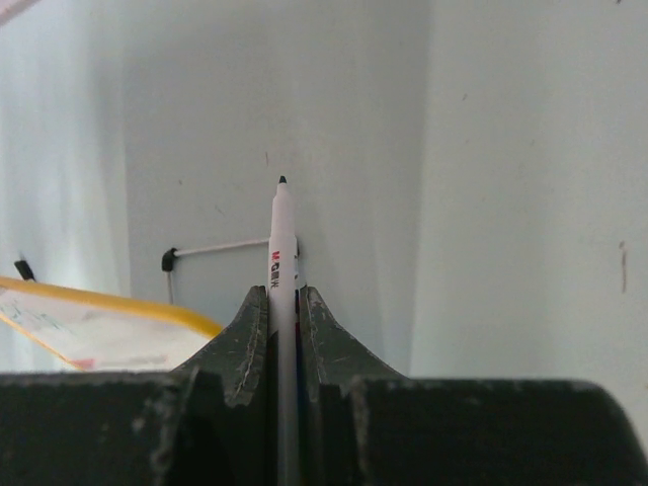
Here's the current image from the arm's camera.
**Question:** Figure out whether the spot at (496,336) or the spot at (321,245) is nearer the camera.
(A) the spot at (496,336) (B) the spot at (321,245)
**Answer:** A

**Question:** i need the depth for the spot at (447,204)
(A) 47.4 cm (B) 27.5 cm
**Answer:** B

**Question:** Find the distance between the spot at (115,108) and the camera.
(A) 22.8 cm (B) 11.6 cm (C) 44.9 cm (D) 88.4 cm
**Answer:** C

**Question:** As seen in the photo, which lies farther from the camera: the spot at (281,266) or the spot at (353,137)?
(A) the spot at (281,266) (B) the spot at (353,137)
**Answer:** B

**Question:** distance camera the spot at (117,153)
(A) 15.3 cm (B) 31.5 cm (C) 45.2 cm (D) 21.9 cm
**Answer:** C

**Question:** Estimate the true distance between the spot at (496,336) and the spot at (353,137).
(A) 37.0 cm (B) 15.7 cm (C) 24.2 cm (D) 10.3 cm
**Answer:** B

